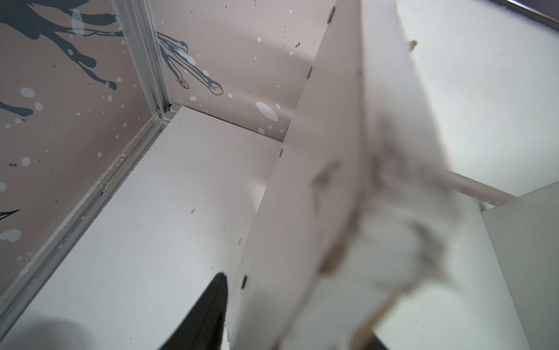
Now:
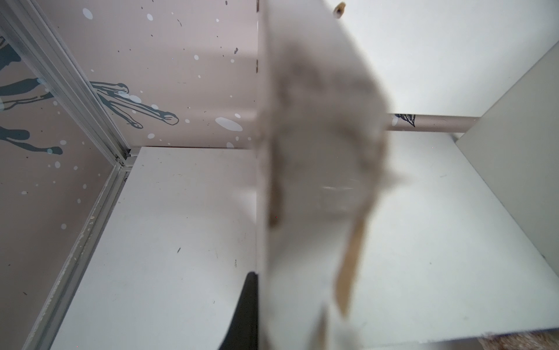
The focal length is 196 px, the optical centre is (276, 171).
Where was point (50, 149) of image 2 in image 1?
[108, 82]
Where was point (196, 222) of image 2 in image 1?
[213, 192]
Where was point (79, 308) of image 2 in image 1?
[96, 230]
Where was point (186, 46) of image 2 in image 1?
[253, 27]
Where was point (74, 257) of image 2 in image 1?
[100, 184]
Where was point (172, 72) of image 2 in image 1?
[232, 47]
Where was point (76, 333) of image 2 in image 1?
[90, 250]
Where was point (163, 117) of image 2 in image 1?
[210, 85]
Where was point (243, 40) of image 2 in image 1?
[306, 38]
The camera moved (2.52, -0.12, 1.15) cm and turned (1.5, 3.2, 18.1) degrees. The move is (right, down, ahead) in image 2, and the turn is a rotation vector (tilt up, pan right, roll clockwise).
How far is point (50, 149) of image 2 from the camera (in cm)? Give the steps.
Match in image 1: (108, 82)
Lens distortion: small, but non-square pixels can throw off triangulation
Depth ≈ 33.8 cm
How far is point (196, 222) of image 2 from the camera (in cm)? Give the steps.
Match in image 1: (213, 192)
Lens distortion: small
Corrected for the turn = (213, 192) rotated by (-1.5, -3.2, -18.1) degrees = (211, 218)
Shift in x = 211 − 196 = 15 px
Pixels from centre = 211 − 276 = -65 px
Depth = (focal length × move right − pixels from centre × move ahead) / shift = (196 × 2.52 − (-65) × 1.15) / 15 = (493.92 − (-74.75)) / 15 = 568.67 / 15 = 37.9 cm
